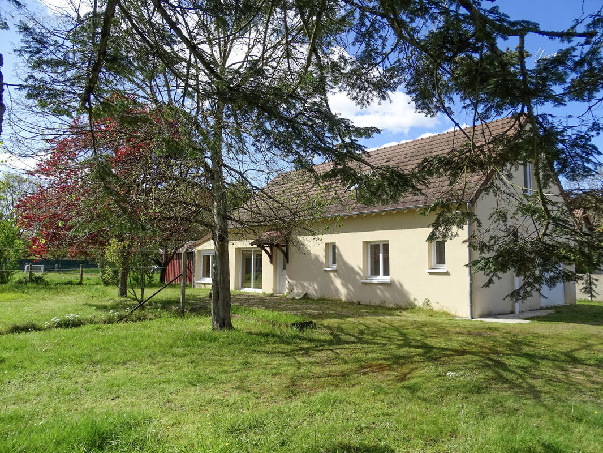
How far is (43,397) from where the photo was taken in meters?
4.39

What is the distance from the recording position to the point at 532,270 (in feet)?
15.9

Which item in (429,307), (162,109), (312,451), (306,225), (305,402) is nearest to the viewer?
(312,451)

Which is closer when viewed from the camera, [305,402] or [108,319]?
[305,402]

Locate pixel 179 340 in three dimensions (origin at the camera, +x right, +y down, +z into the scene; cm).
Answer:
(-232, 217, 722)

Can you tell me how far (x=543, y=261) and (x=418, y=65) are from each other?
3.30 metres

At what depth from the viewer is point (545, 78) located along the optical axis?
3.95m

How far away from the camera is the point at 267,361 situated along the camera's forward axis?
612 centimetres

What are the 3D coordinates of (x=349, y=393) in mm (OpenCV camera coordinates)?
(590, 2039, 4617)

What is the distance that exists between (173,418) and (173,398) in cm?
64

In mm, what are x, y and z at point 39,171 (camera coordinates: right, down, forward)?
(-4583, -964, 6617)

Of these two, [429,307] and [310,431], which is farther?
[429,307]

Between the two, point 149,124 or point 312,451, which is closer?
point 312,451

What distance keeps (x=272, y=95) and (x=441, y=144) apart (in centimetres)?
1048

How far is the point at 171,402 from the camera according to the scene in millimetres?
4270

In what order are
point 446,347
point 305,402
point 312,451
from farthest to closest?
point 446,347 > point 305,402 > point 312,451

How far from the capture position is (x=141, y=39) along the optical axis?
5.27m

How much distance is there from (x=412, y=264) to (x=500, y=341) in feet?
14.8

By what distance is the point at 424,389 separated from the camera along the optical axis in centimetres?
483

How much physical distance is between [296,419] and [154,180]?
17.1ft

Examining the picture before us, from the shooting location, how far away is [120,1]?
4637 millimetres

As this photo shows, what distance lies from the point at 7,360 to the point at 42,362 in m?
0.52

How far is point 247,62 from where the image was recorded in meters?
6.47
